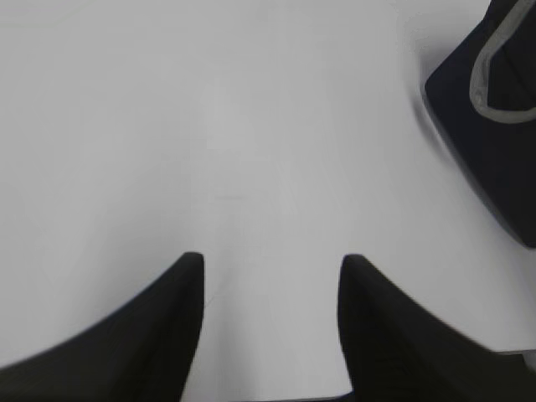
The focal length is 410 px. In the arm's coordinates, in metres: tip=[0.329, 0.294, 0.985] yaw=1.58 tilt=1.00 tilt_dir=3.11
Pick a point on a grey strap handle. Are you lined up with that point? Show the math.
Grey strap handle: pixel (479, 87)
Going straight down, the gripper lands at: (258, 398)
Error right in the image: about 0.183 m
Error up in the image: about 0.240 m
Image right, in the arm's axes = (cos(yaw), sin(yaw)) = (cos(1.58), sin(1.58)) = (-0.009, 1.000)
Image up, in the arm's axes = (-sin(yaw), cos(yaw)) = (-1.000, -0.009)
Move = error right * image right + error up * image up = 0.183 * (-0.009, 1.000) + 0.240 * (-1.000, -0.009) = (-0.242, 0.181) m
New position = tip + move = (0.329, 0.294) + (-0.242, 0.181) = (0.087, 0.475) m
Distance to move = sqrt((-0.242)^2 + 0.181^2) = 0.302 m
Lined up (within 0.02 m)? 0.302 >= 0.02, so no
